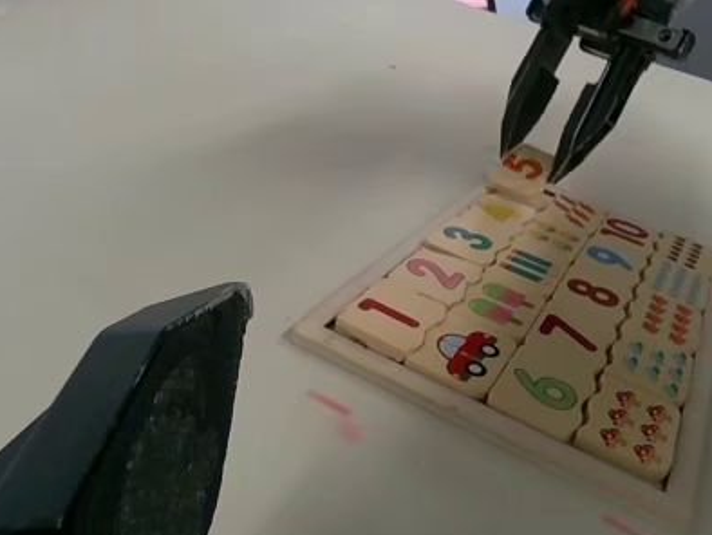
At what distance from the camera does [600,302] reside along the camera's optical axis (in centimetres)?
27.2

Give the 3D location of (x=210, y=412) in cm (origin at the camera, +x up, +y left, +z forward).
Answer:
(-1.8, 1.7, 8.9)

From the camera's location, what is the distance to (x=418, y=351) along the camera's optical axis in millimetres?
228

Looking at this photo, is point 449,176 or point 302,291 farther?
point 449,176

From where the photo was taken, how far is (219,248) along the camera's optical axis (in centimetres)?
26.2

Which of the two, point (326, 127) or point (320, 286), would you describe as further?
point (326, 127)

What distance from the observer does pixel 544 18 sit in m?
0.337

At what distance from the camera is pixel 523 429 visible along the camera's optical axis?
207 millimetres

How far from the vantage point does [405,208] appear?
319 mm

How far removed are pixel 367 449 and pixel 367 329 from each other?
49 mm

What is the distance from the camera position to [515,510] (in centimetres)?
18.2

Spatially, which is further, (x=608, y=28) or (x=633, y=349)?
(x=608, y=28)

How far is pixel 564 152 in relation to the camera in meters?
0.350

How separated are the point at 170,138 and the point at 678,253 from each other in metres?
0.246

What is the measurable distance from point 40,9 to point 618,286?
39.8cm

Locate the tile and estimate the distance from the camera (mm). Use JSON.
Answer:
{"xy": [524, 174], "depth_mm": 365}

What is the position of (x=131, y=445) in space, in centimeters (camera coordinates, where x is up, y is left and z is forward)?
(-1.6, 2.0, 6.7)

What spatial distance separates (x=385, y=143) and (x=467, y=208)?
0.076 metres
